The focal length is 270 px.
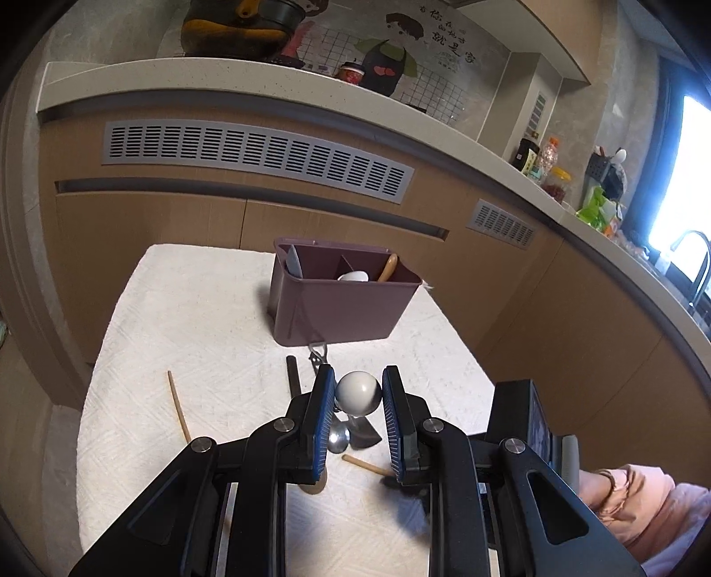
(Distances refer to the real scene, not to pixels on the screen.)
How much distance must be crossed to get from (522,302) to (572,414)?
0.417m

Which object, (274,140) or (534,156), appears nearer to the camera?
(274,140)

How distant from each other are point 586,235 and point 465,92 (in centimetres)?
78.1

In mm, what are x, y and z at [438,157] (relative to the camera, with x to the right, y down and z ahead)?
(163, -284, 474)

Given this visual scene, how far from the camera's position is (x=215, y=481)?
5.7 cm

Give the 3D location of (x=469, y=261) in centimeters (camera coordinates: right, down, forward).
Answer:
(29.9, -10.4, 67.7)

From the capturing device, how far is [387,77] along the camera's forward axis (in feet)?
2.514

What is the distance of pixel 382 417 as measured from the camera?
11.53 inches

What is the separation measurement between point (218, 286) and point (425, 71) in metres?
1.077

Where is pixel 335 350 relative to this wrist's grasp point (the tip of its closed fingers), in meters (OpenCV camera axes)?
(-0.027, 0.031, 0.226)

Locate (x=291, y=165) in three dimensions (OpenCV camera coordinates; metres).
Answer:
(-0.110, -0.228, 0.413)

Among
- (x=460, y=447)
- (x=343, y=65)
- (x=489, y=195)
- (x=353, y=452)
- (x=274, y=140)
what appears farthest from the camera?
(x=343, y=65)

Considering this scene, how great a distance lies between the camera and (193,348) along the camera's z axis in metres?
0.274

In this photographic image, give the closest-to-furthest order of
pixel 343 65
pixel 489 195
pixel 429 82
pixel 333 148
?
pixel 333 148, pixel 489 195, pixel 343 65, pixel 429 82

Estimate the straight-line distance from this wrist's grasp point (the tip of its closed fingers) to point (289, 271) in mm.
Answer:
170

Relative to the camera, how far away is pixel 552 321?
701 mm

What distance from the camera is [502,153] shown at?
35.16 inches

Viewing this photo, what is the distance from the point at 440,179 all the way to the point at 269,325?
1.425ft

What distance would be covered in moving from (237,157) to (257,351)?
1.024 ft

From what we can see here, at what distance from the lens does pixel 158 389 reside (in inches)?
8.43

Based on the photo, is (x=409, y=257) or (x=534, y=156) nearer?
(x=409, y=257)

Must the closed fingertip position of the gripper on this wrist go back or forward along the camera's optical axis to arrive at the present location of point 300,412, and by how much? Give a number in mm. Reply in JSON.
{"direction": "back", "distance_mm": 44}

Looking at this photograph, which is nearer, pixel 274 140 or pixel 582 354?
pixel 274 140

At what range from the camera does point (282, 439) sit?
7.0cm

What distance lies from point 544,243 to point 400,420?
0.907m

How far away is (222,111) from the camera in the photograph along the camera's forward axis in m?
0.315

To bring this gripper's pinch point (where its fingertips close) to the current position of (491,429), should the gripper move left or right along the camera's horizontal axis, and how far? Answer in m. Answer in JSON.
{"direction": "right", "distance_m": 0.083}
